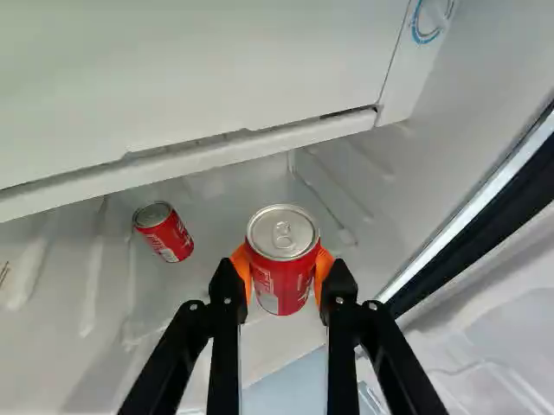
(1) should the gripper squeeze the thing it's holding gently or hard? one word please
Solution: gently
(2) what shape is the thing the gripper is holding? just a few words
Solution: a short cylinder
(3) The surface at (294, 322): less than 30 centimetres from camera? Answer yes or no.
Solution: no
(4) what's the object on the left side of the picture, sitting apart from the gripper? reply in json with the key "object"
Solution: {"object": "red soda can"}
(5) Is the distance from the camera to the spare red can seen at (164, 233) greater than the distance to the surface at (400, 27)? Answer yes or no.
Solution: yes
